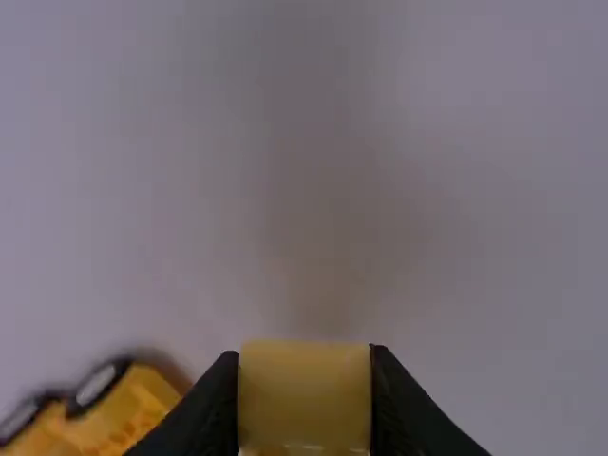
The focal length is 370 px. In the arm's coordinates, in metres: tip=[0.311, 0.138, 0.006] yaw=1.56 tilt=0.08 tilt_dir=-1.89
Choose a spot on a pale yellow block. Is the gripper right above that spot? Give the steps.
Pale yellow block: at (305, 391)
Spot straight below the gripper: (307, 368)
Error right in the picture ≈ 0.000 m
Error up in the picture ≈ 0.005 m (as if seen from straight overhead; perspective puts the point's pixel below the landing spot)
Picture right, in the arm's axes = (cos(yaw), sin(yaw)) = (cos(1.56), sin(1.56)) = (0.011, 1.000)
Picture up, in the arm's axes = (-sin(yaw), cos(yaw)) = (-1.000, 0.011)
Move = error right × picture right + error up × picture up = 0.000 × (0.011, 1.000) + 0.005 × (-1.000, 0.011) = (-0.005, 0.000) m
Target = tip + move = (0.311, 0.138) + (-0.005, 0.000) = (0.306, 0.138) m
Distance to move = √((-0.005)² + 0.000²) = 0.005 m
Lined up (within 0.02 m)? 0.005 < 0.02, so yes
